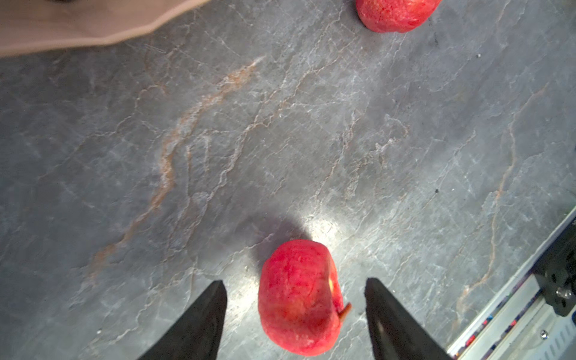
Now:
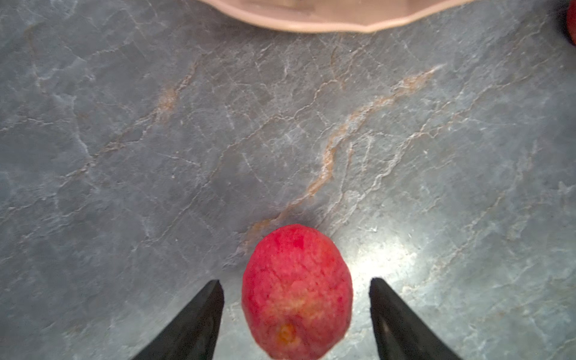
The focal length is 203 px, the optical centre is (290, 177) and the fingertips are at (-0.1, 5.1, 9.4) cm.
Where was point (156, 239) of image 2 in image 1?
out of view
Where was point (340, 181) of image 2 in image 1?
[185, 186]
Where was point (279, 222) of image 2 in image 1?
[126, 243]
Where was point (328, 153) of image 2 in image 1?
[164, 161]
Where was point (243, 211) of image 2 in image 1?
[79, 243]
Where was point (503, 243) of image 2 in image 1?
[343, 203]
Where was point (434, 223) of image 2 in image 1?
[283, 202]
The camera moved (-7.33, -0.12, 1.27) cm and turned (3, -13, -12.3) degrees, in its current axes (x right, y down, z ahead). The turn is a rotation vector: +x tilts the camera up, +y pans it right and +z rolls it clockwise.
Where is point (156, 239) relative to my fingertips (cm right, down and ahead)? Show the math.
In image 1: out of view, so can't triangulate
Estimated depth ≈ 13.6 cm
Right of the camera ≈ -9.0 cm
Down from the camera ≈ 3.9 cm
Offset = (right, down, depth) − fingertips = (-9.0, 3.9, 13.6) − (-0.1, 5.1, 9.4) = (-8.9, -1.2, 4.2) cm
Would closing now pinch that exact spot? no
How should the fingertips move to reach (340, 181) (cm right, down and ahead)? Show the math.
In image 1: (185, 186)
Lens distortion: small
Without the rotation = (185, 186) rotated by (-3, 13, 12.3) degrees = (237, 179)
Disparity in x = 237 − 340 = -103 px
Pixels from centre = 237 − 290 = -53 px
Depth = (focal length × move right − pixels from centre × move ahead) ÷ disparity = (203 × (-7.33) − (-53) × 1.27) ÷ (-103) = (-1487.99 − (-67.31)) ÷ (-103) = -1420.68 ÷ (-103) = 13.8 cm
Right of the camera = (x − centre x) × depth ÷ focal length = (340 − 290) × 13.8 ÷ 203 = 3.4 cm
Down from the camera = (y − centre y) × depth ÷ focal length = (181 − 177) × 13.8 ÷ 203 = 0.3 cm
Offset = (right, down, depth) − fingertips = (3.4, 0.3, 13.8) − (-0.1, 5.1, 9.4) = (3.5, -4.8, 4.4) cm
Would closing now pinch that exact spot? no
